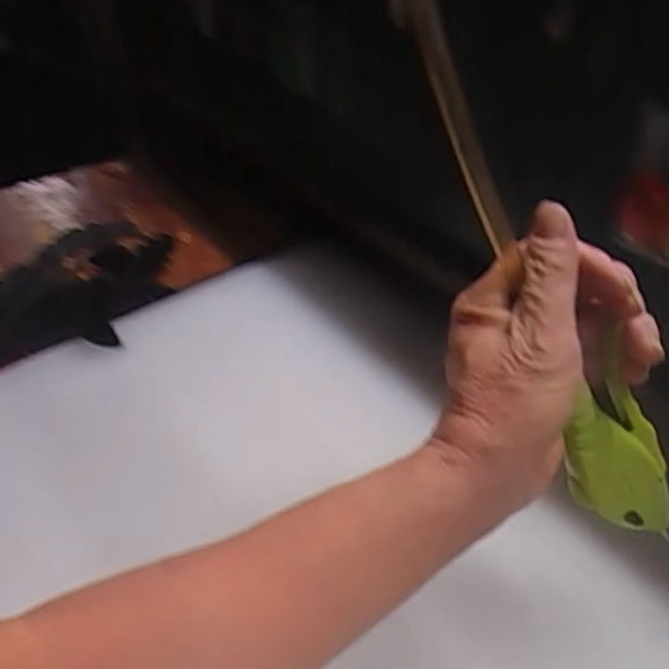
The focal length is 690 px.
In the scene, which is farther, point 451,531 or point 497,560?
point 497,560

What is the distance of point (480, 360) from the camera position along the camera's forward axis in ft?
0.971

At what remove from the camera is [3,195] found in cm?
94.0

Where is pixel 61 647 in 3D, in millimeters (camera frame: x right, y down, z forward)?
(-107, 123, 279)

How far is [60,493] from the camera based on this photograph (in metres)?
0.534

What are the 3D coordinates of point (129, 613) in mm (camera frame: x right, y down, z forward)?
(-83, 113, 286)

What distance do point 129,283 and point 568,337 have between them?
564mm

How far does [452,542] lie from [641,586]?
0.174 metres

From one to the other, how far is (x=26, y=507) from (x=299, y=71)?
0.566 meters

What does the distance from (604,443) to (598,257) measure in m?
0.093

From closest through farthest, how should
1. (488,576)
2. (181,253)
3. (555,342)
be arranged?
(555,342) → (488,576) → (181,253)

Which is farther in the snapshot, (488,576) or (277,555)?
(488,576)

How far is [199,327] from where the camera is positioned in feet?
2.159

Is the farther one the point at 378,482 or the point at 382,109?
the point at 382,109

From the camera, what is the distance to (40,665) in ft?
0.901

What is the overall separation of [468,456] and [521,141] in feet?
0.988

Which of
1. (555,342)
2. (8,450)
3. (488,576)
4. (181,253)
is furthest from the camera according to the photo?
(181,253)

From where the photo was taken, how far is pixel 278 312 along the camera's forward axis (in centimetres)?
66.6

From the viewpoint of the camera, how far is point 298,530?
296 mm

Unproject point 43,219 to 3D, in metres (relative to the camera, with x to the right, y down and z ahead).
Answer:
(-0.388, -0.154, 0.922)

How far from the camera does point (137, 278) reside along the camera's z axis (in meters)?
0.752

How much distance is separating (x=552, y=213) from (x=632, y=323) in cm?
6.3

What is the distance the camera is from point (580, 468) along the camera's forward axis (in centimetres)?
33.2
